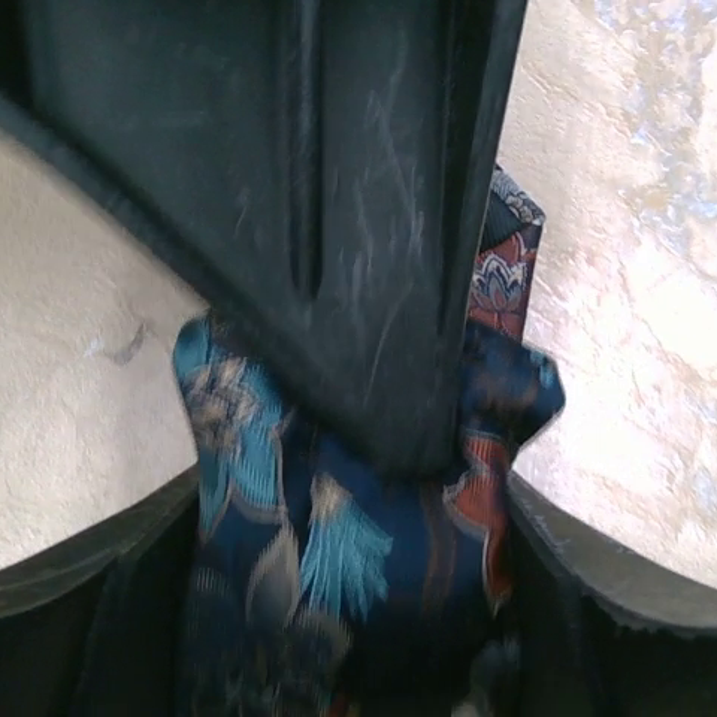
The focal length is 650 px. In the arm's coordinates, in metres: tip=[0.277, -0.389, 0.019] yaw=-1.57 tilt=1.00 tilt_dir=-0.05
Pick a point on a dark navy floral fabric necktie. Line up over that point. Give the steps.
Dark navy floral fabric necktie: at (350, 575)
Spot straight below the gripper: (356, 467)
Error right in the picture ≈ -0.003 m
Error up in the picture ≈ -0.017 m
Picture right, in the arm's axes = (cos(yaw), sin(yaw)) = (cos(-1.57), sin(-1.57)) = (0.001, -1.000)
Picture up, in the arm's axes = (-sin(yaw), cos(yaw)) = (1.000, 0.001)
Move = error right × picture right + error up × picture up = -0.003 × (0.001, -1.000) + (-0.017) × (1.000, 0.001) = (-0.017, 0.003) m
Target = tip + move = (0.277, -0.389) + (-0.017, 0.003) = (0.260, -0.386) m
Distance to move = √((-0.017)² + 0.003²) = 0.017 m
Lined up before moving (within 0.02 m)? 0.017 < 0.02, so yes
